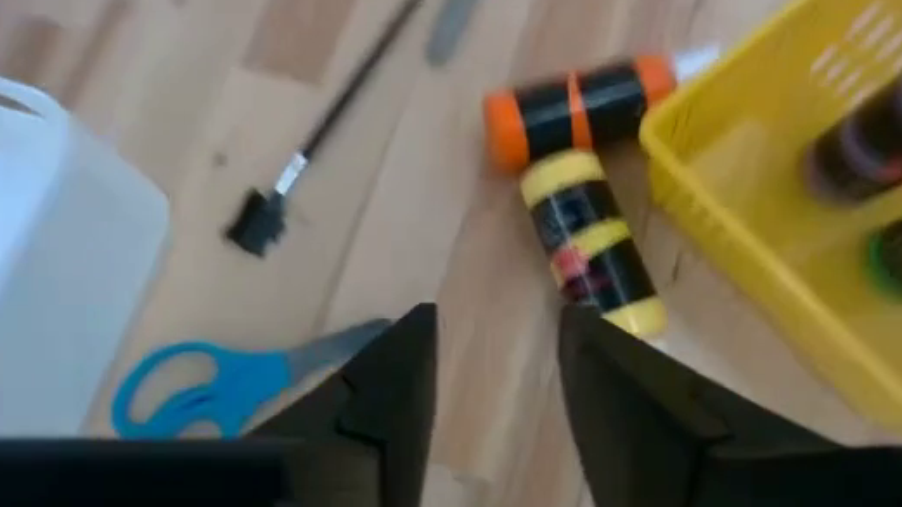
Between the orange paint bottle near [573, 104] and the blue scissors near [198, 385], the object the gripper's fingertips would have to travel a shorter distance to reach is the orange paint bottle.
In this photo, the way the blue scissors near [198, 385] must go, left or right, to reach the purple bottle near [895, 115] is right.
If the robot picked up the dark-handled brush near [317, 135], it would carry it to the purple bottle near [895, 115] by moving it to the right in the frame.
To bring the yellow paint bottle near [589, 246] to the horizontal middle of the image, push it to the left.
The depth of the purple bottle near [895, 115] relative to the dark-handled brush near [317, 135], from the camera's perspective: closer.
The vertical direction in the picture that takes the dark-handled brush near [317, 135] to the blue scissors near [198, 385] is down.
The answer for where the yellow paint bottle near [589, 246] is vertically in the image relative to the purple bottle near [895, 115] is down.
